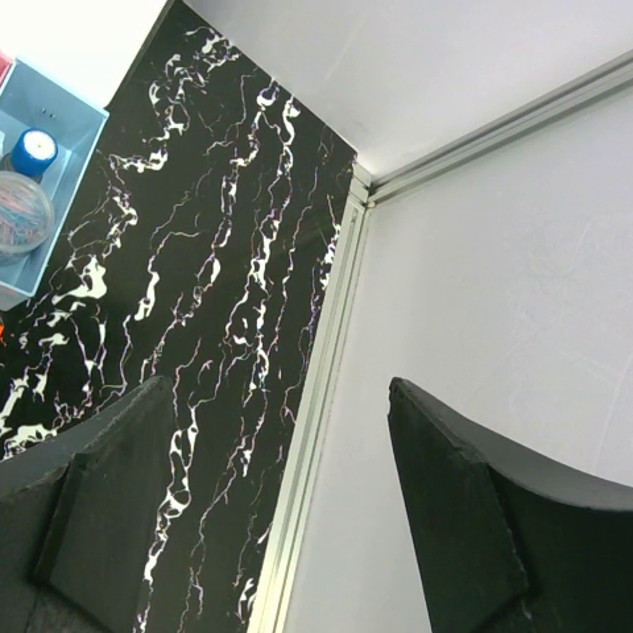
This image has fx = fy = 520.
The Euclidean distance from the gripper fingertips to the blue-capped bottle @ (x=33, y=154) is 33 centimetres.
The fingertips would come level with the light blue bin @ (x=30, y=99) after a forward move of 32 centimetres.
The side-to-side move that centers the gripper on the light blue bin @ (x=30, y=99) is 20 centimetres to the left.
